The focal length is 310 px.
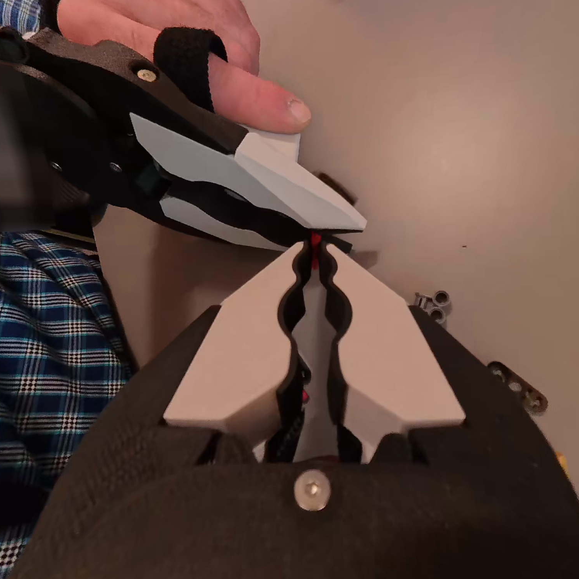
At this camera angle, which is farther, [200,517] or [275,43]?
[275,43]

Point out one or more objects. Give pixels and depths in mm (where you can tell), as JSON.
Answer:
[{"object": "tabletop", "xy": [507, 144], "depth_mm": 131}, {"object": "small red pin", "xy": [314, 257]}]

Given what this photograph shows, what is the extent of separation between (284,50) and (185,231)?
143 mm

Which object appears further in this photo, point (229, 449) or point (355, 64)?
point (355, 64)

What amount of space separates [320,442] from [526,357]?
103 millimetres

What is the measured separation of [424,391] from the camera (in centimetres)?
6.8

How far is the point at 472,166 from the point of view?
0.137 meters

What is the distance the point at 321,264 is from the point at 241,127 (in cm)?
6.1

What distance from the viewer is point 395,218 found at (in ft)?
0.506

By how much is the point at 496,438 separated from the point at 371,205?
12.7 centimetres

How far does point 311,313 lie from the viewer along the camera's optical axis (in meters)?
0.173

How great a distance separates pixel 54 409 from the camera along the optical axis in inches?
7.63

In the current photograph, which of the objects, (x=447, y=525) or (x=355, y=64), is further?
(x=355, y=64)

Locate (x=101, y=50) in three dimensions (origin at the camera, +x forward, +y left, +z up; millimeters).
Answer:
(107, 63, 81)

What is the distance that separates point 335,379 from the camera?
74 mm

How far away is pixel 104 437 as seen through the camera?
6.5cm

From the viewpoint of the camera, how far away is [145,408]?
0.229ft

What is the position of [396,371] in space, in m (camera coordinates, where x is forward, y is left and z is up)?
(0.073, -0.026, -0.019)
